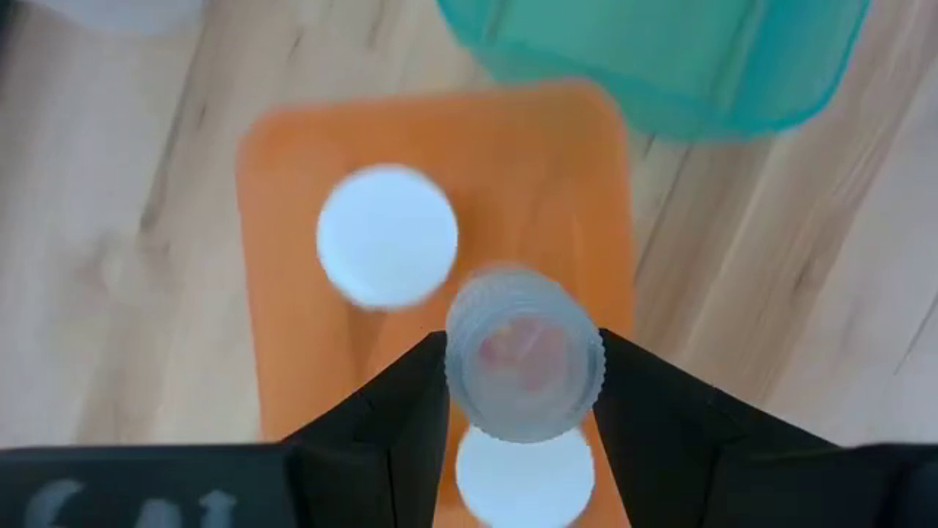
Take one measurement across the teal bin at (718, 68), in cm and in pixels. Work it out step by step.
Physical size ≈ 15.3 cm
Edges: (488, 69), (843, 69)
Apparent size = 843 − 488 = 355 px
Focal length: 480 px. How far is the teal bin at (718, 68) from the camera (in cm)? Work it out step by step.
Depth = focal length × physical size / apparent size = 480 × 15.3 / 355 = 20.7 cm
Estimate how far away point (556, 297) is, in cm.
9.2
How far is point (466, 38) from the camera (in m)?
0.213
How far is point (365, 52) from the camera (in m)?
0.221
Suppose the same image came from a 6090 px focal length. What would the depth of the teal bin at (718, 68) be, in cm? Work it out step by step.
Depth = focal length × physical size / apparent size = 6090 × 15.3 / 355 = 262.5 cm
